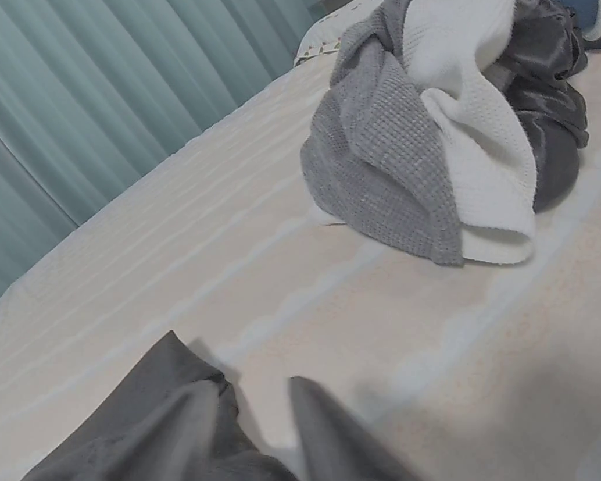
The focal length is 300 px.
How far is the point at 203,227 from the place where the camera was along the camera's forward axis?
0.334 m

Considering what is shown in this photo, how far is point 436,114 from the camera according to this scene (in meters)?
0.144

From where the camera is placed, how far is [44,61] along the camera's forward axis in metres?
0.876

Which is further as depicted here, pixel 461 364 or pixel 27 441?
pixel 27 441

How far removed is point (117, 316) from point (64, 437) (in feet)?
0.438

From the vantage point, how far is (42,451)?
15.8 centimetres

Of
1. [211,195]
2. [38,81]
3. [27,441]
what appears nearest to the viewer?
[27,441]

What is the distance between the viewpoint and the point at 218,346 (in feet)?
0.597

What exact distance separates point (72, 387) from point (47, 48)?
1451 mm

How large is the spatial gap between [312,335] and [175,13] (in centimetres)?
143.8

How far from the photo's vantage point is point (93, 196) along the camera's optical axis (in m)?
1.211

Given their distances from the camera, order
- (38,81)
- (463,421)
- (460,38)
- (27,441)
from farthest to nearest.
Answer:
(38,81) → (27,441) → (460,38) → (463,421)

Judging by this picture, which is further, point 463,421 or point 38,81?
point 38,81

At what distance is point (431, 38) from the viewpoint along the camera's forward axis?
144mm

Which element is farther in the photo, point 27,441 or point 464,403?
point 27,441

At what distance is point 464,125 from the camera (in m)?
0.135

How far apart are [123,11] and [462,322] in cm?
151.4

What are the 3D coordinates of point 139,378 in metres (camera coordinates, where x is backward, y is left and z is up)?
(-0.109, 0.066, -0.060)

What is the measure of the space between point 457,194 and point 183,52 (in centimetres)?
138.3

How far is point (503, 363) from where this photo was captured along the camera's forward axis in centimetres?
10.6

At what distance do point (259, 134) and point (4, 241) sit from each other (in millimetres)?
1587

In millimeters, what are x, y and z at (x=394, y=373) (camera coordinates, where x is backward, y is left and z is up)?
(-125, -42, -57)

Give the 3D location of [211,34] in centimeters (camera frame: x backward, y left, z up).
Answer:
(-112.0, 36.0, 91.4)
